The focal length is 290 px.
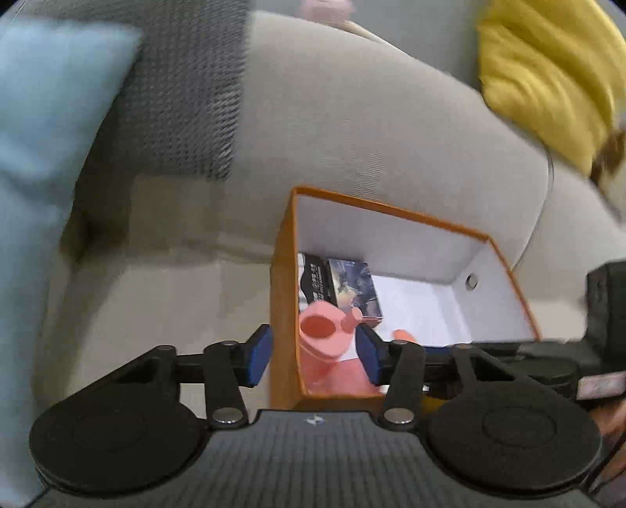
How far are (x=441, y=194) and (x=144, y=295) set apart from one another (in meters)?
0.362

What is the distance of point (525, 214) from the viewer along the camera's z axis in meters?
0.374

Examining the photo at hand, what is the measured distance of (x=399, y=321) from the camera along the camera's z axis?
1.107 ft

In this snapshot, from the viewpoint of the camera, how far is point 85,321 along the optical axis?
22.3 centimetres

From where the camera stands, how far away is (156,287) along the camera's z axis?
0.904ft

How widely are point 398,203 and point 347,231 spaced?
0.075 m

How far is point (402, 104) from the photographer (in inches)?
11.07

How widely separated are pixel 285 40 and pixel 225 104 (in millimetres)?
105

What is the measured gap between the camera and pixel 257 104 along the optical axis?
0.850 feet

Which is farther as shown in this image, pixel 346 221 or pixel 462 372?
pixel 346 221

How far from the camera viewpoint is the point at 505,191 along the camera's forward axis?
1.147 ft

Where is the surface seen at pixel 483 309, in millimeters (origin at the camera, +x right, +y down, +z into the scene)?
(224, 68, 329)

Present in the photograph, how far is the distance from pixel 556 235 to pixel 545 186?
118 mm

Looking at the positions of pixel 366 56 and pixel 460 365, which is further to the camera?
pixel 366 56

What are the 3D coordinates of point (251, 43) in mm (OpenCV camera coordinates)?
(-60, -214, 231)

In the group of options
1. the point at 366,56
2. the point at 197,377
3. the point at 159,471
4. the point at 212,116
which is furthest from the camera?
the point at 366,56

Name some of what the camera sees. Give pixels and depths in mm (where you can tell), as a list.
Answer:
- yellow cushion (547,70)
- beige sofa (351,129): 285 mm

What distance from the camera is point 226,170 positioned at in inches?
10.25
